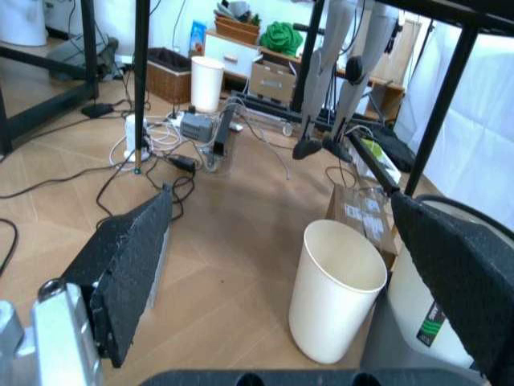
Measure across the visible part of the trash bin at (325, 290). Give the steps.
True size ~ 20.0 cm
Edge pixels: (295, 285), (374, 300)
Size in the image = sqrt((374 - 295)**2 + (300 - 285)**2) = 80 px
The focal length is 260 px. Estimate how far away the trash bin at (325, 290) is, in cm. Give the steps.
Depth = focal length * true size / size in the image = 260 * 20.0 / 80 = 65.0 cm
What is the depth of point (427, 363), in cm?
54.6
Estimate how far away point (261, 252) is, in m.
1.028
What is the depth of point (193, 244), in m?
0.975
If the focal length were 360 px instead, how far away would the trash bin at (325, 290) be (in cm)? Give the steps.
Depth = focal length * true size / size in the image = 360 * 20.0 / 80 = 90.0 cm
